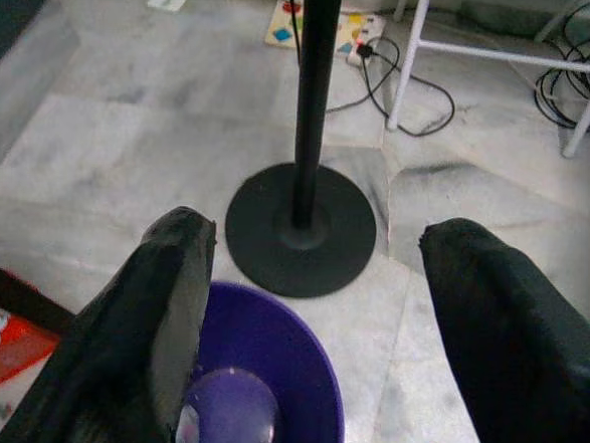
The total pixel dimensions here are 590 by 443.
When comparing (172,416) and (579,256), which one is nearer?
(172,416)

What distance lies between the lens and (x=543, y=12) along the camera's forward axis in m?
1.037

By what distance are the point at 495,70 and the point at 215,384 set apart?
0.959 m

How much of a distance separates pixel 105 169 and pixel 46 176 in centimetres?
11.8

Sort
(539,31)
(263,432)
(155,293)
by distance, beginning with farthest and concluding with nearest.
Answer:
1. (539,31)
2. (263,432)
3. (155,293)

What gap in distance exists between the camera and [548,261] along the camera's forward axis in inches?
31.30

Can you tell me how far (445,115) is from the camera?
0.947 m

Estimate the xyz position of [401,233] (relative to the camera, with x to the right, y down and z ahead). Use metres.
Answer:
(0.205, 0.024, 0.803)

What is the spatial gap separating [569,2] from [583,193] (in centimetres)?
49.5

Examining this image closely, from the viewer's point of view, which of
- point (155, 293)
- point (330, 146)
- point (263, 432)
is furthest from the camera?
point (330, 146)

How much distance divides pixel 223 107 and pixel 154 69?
211 millimetres

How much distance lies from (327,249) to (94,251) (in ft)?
1.433

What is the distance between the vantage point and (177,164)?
0.857 meters

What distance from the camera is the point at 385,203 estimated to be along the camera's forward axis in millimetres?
833

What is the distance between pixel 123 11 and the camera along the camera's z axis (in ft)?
3.506

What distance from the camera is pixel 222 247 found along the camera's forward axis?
2.541 feet

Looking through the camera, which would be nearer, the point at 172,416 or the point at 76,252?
the point at 172,416

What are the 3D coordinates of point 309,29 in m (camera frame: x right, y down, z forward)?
(0.014, -0.201, 0.425)

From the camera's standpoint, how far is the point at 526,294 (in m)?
0.065

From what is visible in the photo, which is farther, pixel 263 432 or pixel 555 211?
pixel 555 211

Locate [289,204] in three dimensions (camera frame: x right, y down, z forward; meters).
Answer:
(-0.011, -0.033, 0.801)

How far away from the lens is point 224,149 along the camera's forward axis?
879mm

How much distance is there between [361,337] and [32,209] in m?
0.678
